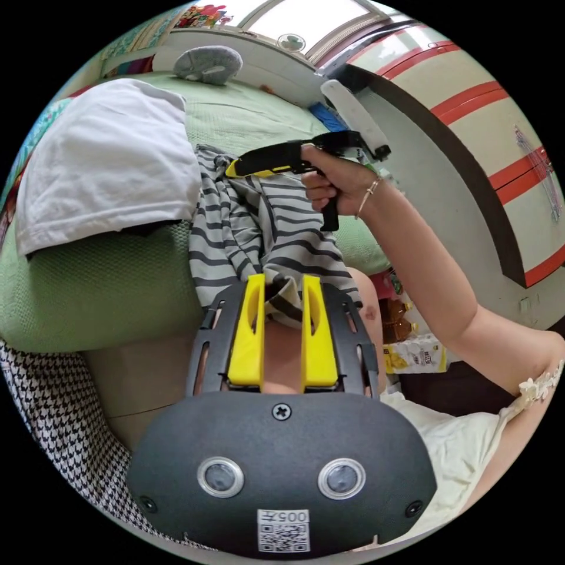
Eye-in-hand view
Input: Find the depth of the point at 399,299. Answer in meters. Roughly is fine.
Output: About 1.20 m.
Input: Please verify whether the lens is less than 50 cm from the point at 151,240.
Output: Yep.
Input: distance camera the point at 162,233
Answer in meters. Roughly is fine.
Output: About 0.23 m.
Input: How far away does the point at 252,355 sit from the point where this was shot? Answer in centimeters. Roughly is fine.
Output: About 7 cm.
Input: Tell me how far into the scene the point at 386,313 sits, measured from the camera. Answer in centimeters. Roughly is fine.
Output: About 127 cm.
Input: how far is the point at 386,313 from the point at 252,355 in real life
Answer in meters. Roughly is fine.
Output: About 1.52 m.
